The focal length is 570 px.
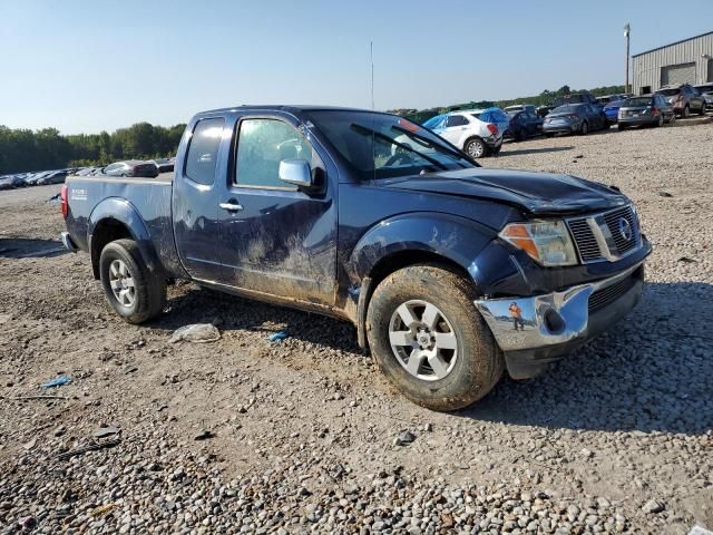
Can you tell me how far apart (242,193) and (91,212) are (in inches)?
88.0

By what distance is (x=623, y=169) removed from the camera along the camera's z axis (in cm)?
1281

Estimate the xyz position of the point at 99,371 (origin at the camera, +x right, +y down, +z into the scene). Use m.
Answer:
(-2.02, 0.82, 4.48)

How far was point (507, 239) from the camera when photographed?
3066mm

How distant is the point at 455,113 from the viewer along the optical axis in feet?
68.3

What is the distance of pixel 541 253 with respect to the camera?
120 inches

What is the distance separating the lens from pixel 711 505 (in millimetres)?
2404

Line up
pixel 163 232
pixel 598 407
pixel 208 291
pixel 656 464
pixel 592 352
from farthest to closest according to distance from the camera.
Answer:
1. pixel 208 291
2. pixel 163 232
3. pixel 592 352
4. pixel 598 407
5. pixel 656 464

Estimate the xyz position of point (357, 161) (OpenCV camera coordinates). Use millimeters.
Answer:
(4, -726, 3889)

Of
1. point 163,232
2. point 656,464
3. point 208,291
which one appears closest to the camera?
point 656,464

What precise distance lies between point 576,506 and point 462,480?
1.71ft

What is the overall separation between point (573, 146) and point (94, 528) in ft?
70.6

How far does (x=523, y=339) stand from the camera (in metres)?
3.02

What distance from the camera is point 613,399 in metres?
3.33

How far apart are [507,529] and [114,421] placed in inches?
99.6

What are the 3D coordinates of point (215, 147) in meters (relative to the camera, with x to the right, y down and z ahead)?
(-1.12, -0.95, 4.53)

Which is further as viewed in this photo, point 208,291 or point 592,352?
point 208,291

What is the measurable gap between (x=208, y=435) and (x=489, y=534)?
69.5 inches

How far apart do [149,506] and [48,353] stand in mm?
2791

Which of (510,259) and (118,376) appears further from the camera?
(118,376)

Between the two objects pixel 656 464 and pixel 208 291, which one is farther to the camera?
pixel 208 291

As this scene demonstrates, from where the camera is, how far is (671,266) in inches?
223

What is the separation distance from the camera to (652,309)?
15.0 feet
